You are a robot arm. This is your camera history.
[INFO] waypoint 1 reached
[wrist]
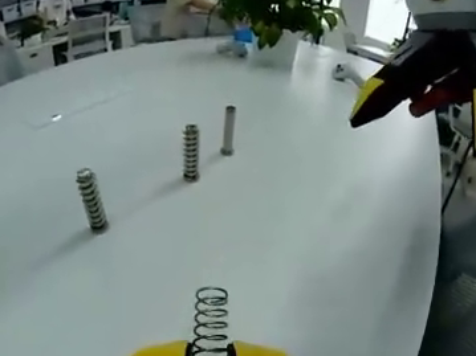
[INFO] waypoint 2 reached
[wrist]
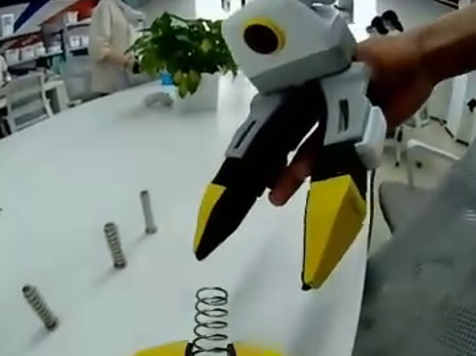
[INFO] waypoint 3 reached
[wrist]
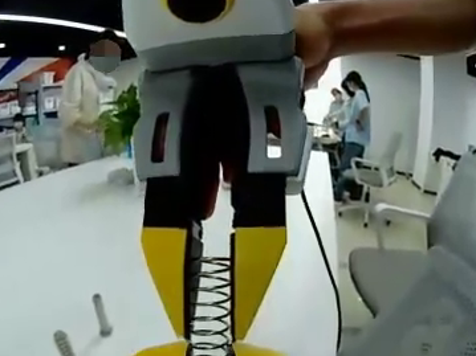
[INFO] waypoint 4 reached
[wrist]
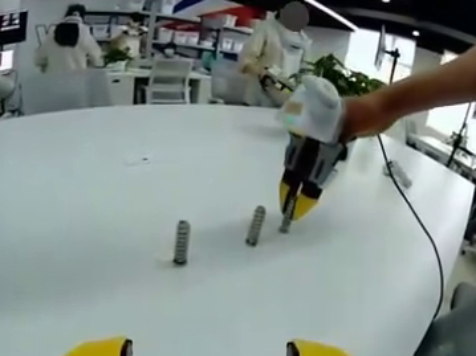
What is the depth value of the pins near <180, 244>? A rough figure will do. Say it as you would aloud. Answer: Two hundred ninety-seven millimetres.
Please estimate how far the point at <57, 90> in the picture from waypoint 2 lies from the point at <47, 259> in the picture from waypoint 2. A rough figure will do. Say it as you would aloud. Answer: Two thousand nine hundred fifty-nine millimetres.
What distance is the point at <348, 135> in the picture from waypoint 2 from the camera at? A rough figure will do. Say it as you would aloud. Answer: One hundred thirty-three millimetres.
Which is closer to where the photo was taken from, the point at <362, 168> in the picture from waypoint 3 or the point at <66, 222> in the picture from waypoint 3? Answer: The point at <66, 222> in the picture from waypoint 3.
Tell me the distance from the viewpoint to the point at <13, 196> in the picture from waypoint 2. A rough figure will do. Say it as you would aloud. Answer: Four hundred twenty-five millimetres.
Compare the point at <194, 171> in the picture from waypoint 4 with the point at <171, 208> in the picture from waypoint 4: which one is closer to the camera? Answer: The point at <171, 208> in the picture from waypoint 4.
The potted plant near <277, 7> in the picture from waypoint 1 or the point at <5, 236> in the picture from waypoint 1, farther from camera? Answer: The potted plant near <277, 7> in the picture from waypoint 1.
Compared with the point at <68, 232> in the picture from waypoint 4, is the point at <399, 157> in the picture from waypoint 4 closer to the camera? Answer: No.
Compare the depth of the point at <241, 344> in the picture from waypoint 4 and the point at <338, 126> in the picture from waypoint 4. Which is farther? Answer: The point at <338, 126> in the picture from waypoint 4.
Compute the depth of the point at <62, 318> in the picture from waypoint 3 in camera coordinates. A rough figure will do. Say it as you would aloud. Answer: Two hundred eighty-two millimetres.
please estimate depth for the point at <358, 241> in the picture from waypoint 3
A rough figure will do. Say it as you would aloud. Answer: Two thousand three hundred sixty-seven millimetres.
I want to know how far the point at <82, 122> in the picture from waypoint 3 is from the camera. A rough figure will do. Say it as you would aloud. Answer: One thousand three hundred seventy-six millimetres.
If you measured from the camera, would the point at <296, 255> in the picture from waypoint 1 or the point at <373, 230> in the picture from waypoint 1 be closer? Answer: The point at <296, 255> in the picture from waypoint 1.
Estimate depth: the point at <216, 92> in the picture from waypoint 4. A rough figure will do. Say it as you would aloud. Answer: Two thousand three hundred forty-seven millimetres.
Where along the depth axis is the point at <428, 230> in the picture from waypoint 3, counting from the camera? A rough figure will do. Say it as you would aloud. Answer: Nine hundred eighty-eight millimetres.
